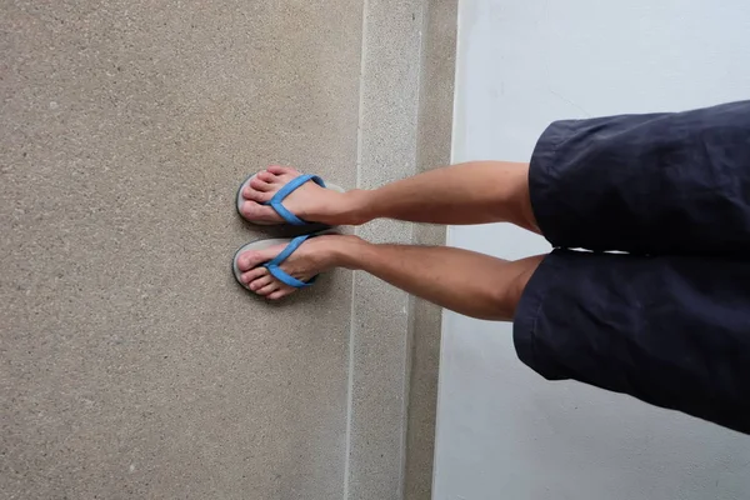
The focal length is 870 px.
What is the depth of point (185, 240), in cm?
160.0
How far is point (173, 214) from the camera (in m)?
1.572
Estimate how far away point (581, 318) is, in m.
1.346
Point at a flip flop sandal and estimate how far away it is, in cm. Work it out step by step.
Position in the image: (280, 199)
Endpoints: (238, 210), (341, 188)
Span in the image = √((341 - 238)² + (210 - 188)²) = 105 px
True span ≈ 21.0 cm
Depth = focal length × true span / span in the image = 870 × 21.0 / 105 = 174.0 cm
